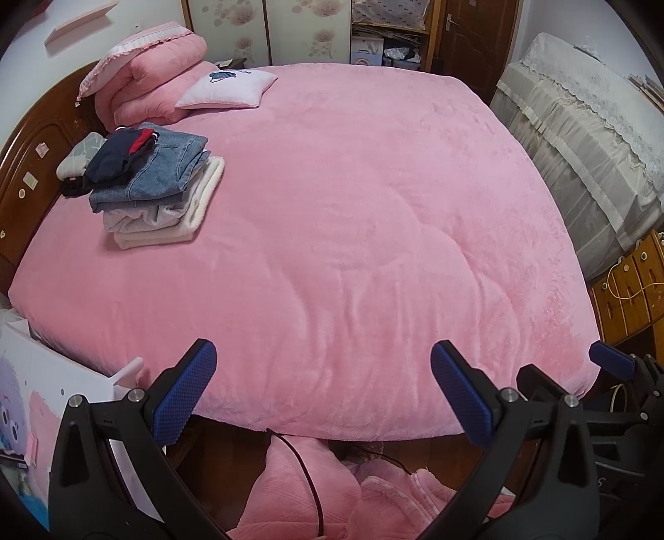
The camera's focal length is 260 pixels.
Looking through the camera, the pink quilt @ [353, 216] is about 640 mm away.
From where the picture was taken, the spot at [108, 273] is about 524 mm away.
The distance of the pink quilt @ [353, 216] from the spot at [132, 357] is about 641 mm.
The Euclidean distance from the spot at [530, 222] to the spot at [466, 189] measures 277 mm.
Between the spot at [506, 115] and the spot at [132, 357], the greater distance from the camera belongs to the spot at [506, 115].
